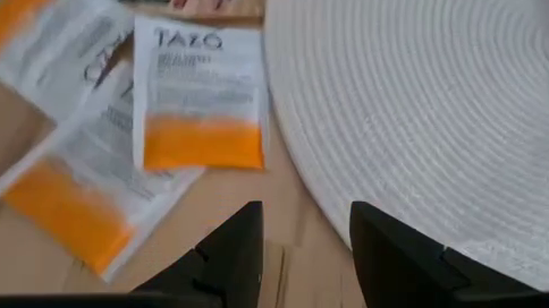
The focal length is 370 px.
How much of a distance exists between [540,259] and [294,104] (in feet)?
0.459

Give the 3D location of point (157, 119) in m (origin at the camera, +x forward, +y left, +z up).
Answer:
(0.169, 0.054, 0.016)

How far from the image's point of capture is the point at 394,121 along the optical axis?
0.624 ft

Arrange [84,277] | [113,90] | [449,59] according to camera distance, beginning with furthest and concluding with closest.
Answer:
[449,59]
[113,90]
[84,277]

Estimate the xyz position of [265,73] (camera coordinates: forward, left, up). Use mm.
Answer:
(194, 4, 43)

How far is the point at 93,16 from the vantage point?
0.188m

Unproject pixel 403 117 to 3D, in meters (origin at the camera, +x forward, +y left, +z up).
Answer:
(0.192, -0.068, 0.019)

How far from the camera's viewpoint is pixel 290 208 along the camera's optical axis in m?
0.170

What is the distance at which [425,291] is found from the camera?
0.206 ft

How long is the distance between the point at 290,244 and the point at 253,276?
81 mm

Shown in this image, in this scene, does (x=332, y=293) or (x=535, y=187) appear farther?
(x=535, y=187)

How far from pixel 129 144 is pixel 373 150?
0.116m

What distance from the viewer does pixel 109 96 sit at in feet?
0.568

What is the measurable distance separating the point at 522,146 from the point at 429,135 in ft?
0.172

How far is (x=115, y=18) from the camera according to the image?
0.619 ft

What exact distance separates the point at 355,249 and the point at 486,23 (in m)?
0.196

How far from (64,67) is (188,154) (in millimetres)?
77

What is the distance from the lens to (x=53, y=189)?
15.7 centimetres

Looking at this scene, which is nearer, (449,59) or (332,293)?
(332,293)

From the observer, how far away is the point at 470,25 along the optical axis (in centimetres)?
22.0

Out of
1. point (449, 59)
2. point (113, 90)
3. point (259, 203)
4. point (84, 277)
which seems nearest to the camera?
point (259, 203)

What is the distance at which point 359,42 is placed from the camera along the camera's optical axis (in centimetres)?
20.6

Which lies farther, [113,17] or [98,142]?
[113,17]
